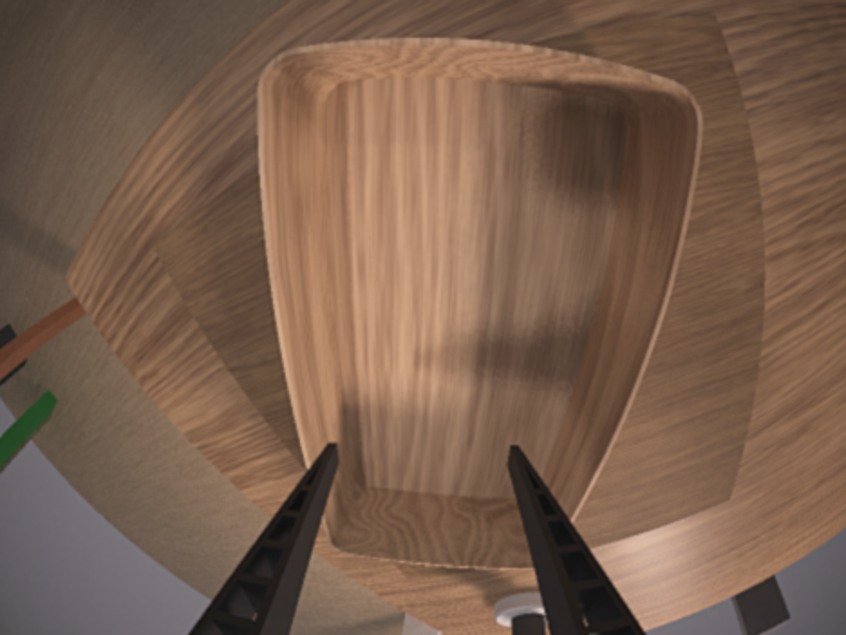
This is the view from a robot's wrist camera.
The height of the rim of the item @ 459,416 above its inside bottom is 6.5 centimetres.
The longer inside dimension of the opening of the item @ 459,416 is 28.2 centimetres.
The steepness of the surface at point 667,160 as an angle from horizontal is 90 degrees.
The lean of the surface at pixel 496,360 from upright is 90 degrees.
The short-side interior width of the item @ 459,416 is 15.0 centimetres.
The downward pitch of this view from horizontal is 64 degrees.
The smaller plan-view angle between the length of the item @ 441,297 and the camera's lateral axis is 88 degrees.
